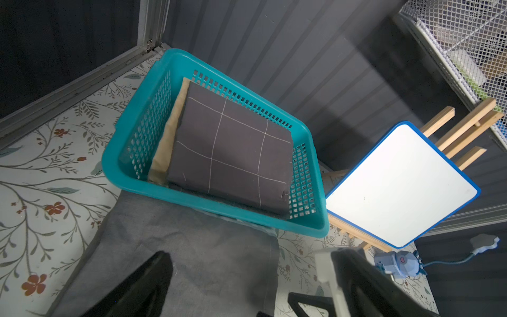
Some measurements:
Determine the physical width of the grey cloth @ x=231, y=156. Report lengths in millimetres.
about 236mm
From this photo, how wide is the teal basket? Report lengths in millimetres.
about 357mm
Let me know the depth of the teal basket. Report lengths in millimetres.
about 218mm
